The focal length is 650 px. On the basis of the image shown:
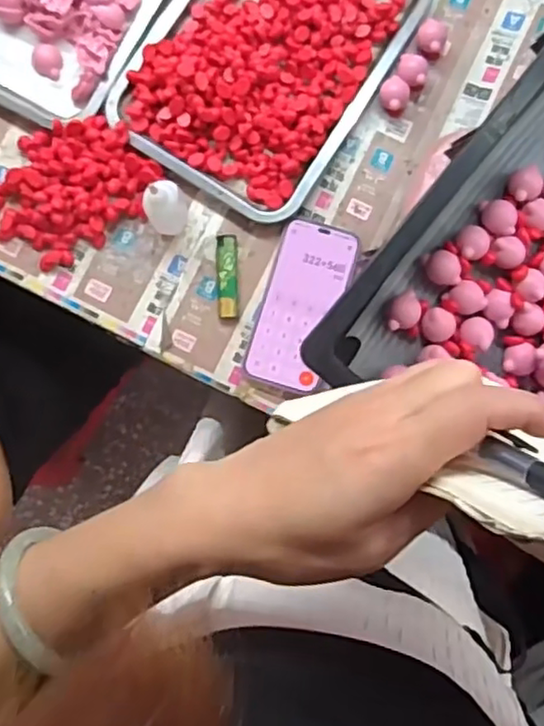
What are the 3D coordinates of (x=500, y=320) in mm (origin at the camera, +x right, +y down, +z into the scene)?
(200, -38, 554)

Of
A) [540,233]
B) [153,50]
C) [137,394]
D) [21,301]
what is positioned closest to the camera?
[540,233]

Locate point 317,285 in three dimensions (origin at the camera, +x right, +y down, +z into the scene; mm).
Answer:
(45, -77, 625)

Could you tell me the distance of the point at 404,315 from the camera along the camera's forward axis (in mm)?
539

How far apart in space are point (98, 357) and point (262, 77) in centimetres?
38.2

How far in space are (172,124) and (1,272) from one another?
0.716 feet

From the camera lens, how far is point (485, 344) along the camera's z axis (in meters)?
0.55

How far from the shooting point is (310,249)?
2.045ft

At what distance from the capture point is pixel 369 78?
622 mm

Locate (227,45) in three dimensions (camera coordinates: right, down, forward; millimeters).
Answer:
(-43, -312, 615)

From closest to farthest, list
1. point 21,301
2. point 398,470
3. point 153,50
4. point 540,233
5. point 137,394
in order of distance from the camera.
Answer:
1. point 398,470
2. point 540,233
3. point 153,50
4. point 21,301
5. point 137,394

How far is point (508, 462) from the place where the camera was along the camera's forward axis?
22.4 cm

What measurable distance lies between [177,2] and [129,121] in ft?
0.44

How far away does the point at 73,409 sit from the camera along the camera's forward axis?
0.81 meters

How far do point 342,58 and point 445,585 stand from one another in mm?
485

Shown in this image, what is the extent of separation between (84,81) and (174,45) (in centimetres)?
9.5

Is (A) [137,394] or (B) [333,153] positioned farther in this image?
(A) [137,394]

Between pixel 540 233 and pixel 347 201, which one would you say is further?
pixel 347 201

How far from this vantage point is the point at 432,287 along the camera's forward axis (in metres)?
0.56

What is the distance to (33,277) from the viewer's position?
649 mm

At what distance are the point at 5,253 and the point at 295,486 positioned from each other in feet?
1.69

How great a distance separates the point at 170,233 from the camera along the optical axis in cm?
64.0

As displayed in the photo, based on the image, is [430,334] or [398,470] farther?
[430,334]
